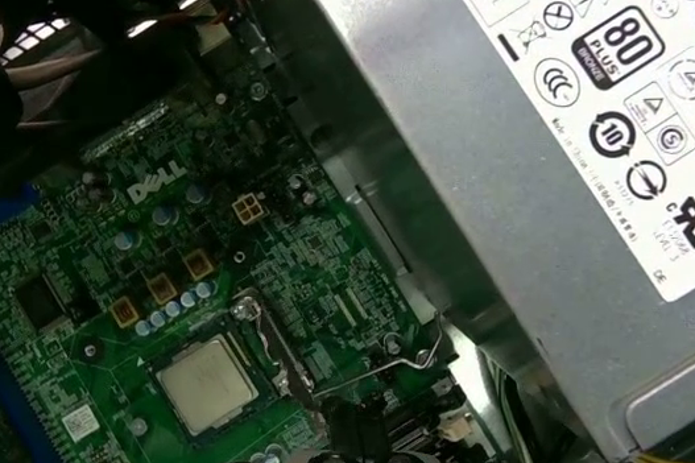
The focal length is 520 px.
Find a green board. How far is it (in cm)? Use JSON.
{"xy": [176, 168], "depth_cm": 22.2}
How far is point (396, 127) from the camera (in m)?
0.079
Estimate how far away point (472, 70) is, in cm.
7.8
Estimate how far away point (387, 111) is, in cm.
7.9
